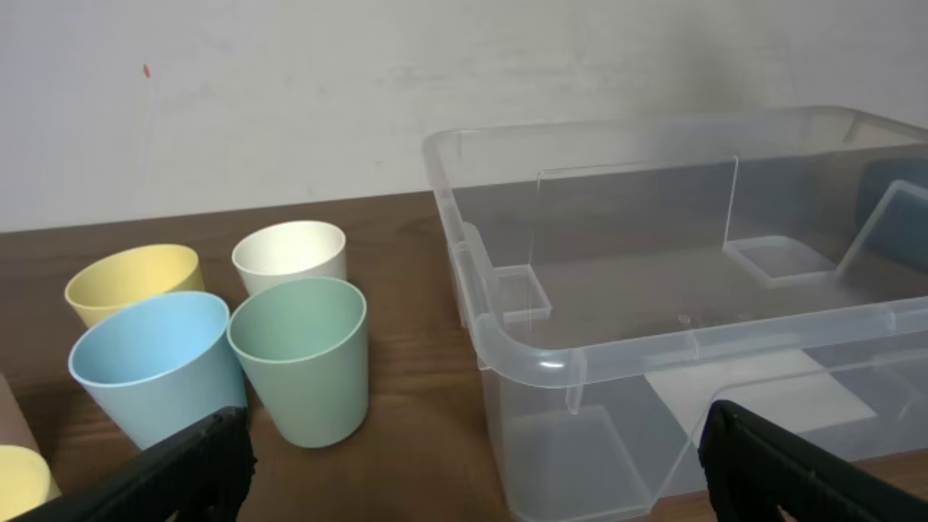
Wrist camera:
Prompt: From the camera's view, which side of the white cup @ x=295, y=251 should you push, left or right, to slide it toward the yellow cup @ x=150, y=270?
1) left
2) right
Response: 2) right

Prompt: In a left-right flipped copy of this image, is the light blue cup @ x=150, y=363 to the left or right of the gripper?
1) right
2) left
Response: 1) right

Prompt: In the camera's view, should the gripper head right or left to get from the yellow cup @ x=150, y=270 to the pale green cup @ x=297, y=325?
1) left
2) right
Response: 2) right

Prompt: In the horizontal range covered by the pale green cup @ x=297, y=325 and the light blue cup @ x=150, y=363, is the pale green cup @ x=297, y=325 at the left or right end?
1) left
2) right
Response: 2) right

